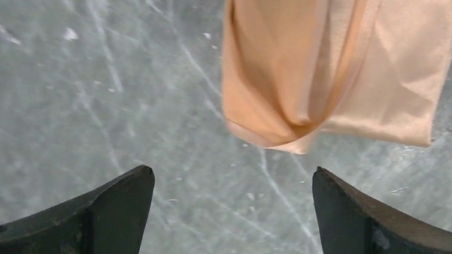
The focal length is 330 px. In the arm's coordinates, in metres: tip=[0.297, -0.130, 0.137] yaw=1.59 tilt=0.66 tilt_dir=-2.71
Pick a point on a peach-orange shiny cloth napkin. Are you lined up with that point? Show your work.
Peach-orange shiny cloth napkin: at (344, 22)
Going straight down, the gripper lands at: (273, 125)
Offset right in the picture ≈ 0.040 m
Offset up in the picture ≈ 0.069 m
Picture right, in the arm's axes = (cos(yaw), sin(yaw)) = (cos(1.59), sin(1.59)) = (-0.019, 1.000)
Picture up, in the arm's axes = (-sin(yaw), cos(yaw)) = (-1.000, -0.019)
Move = offset right · picture right + offset up · picture up = 0.040 · (-0.019, 1.000) + 0.069 · (-1.000, -0.019) = (-0.070, 0.039) m
Goal = tip + move = (0.297, -0.130) + (-0.070, 0.039) = (0.227, -0.091) m
Length of the move = √((-0.070)² + 0.039²) = 0.080 m
Lined up (within 0.02 m)? 0.080 ≥ 0.02, so no
